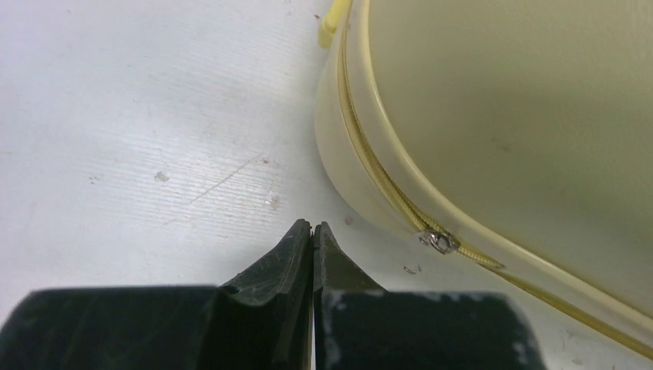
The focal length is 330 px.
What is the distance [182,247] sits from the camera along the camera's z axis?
0.223m

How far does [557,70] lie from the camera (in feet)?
0.264

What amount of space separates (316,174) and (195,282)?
0.114 metres

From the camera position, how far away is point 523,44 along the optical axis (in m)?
0.083

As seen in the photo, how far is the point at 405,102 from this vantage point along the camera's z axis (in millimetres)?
110

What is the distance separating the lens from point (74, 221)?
0.685 ft

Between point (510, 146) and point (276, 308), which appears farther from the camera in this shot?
point (510, 146)

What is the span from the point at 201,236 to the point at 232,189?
38mm

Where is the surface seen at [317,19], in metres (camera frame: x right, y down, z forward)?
(-0.006, -0.140, 0.273)

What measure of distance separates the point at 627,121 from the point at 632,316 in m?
0.087

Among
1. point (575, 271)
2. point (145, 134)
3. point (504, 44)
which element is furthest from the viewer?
point (145, 134)

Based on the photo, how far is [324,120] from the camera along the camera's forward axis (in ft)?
0.562

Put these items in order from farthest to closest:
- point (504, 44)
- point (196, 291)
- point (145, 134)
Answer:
point (145, 134)
point (504, 44)
point (196, 291)

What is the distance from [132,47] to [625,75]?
26.8 cm

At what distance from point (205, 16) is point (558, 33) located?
0.797 ft

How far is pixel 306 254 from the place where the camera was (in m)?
0.112

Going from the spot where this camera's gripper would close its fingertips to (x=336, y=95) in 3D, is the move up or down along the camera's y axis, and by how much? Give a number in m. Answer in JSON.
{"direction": "up", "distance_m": 0.056}

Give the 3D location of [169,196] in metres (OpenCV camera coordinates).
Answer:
(-0.105, 0.005, 0.226)

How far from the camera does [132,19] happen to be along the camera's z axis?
235 mm

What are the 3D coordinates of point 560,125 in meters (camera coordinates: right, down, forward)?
(0.061, -0.017, 0.085)

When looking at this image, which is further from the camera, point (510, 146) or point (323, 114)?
point (323, 114)

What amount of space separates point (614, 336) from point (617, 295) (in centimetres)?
4.7

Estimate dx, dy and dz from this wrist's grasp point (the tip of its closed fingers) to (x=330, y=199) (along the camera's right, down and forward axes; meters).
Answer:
(0.010, -0.009, 0.105)

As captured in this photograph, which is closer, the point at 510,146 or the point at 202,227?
the point at 510,146

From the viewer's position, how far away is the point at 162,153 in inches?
8.98

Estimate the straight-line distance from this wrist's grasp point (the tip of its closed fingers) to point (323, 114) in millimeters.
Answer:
58

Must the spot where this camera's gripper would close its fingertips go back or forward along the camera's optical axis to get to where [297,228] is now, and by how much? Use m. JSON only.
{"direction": "back", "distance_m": 0.020}
